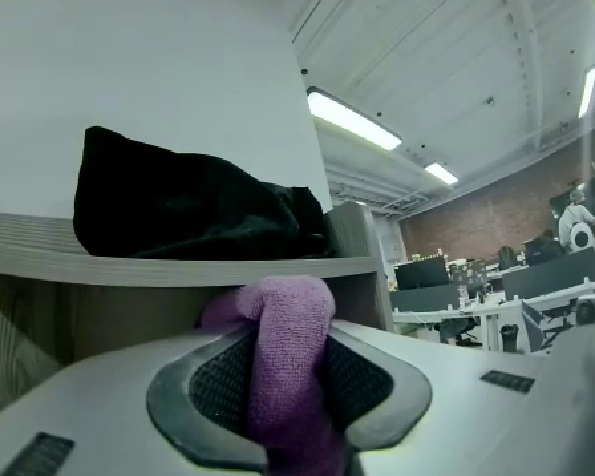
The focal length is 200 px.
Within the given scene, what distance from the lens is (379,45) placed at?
1176mm

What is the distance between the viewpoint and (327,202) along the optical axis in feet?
1.115

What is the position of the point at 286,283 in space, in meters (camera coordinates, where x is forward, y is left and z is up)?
(0.095, 0.005, -0.022)

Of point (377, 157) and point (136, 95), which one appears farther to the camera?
point (377, 157)

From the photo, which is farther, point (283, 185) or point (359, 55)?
point (359, 55)

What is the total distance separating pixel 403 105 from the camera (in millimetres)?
1850

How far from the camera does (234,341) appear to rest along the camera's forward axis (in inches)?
2.96

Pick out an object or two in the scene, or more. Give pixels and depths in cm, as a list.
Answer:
- black bag (194,205): 13.5 cm
- board (168,273): 7.7 cm
- purple cloth (290,338): 7.6 cm

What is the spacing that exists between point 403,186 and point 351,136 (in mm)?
2120

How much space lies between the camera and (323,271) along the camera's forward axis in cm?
12.3

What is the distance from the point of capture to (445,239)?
159.48 inches

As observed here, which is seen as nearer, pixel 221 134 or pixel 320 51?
pixel 221 134

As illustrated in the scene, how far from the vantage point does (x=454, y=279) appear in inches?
68.60

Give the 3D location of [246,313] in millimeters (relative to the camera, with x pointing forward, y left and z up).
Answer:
(91, 24, -36)

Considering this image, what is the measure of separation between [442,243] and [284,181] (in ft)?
16.651

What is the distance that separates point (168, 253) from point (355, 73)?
6.928 feet

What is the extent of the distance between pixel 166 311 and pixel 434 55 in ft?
8.036

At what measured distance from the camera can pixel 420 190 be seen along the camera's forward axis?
155.12 inches
